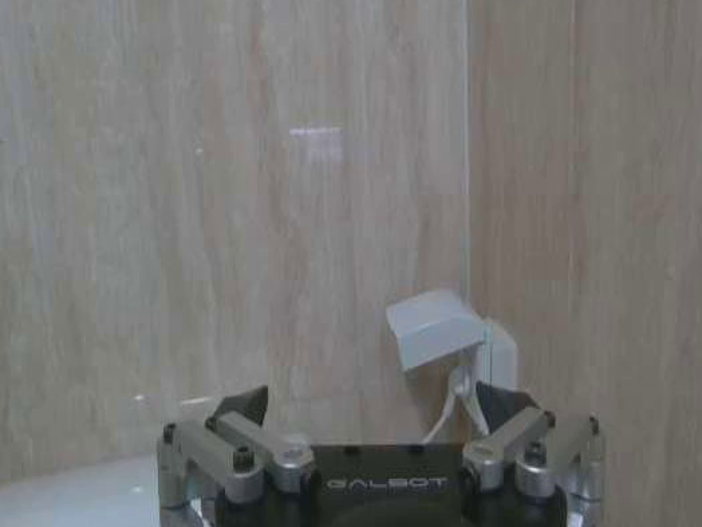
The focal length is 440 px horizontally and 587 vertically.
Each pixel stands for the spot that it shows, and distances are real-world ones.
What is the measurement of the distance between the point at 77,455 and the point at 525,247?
0.659m

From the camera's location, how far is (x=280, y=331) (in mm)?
651

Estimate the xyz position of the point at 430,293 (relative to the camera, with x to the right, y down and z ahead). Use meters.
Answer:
(0.113, 0.032, 0.614)

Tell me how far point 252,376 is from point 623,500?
1.572 feet

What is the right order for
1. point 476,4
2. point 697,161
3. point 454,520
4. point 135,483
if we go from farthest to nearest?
point 476,4, point 135,483, point 697,161, point 454,520

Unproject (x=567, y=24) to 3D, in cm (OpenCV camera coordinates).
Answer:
(21.0, -17.4, 41.6)

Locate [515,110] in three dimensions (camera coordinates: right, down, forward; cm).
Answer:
(19.7, -13.7, 51.6)

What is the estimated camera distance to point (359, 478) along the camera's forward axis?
0.463ft

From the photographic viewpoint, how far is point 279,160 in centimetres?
62.0

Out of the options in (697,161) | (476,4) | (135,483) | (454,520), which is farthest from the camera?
(476,4)

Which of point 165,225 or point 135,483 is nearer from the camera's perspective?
point 135,483

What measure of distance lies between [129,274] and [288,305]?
0.740 ft

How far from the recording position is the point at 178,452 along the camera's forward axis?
150 mm

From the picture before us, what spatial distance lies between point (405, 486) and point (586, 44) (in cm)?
37.9

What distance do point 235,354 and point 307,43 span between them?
35.3 cm

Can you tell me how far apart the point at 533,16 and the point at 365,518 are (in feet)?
1.557

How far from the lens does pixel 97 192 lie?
594 mm

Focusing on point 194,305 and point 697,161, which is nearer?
point 697,161

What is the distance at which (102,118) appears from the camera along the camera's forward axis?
58.3cm

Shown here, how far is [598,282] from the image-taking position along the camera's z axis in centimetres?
39.1

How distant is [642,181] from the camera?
335 millimetres

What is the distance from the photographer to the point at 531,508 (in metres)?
0.130

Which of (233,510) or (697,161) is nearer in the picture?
(233,510)
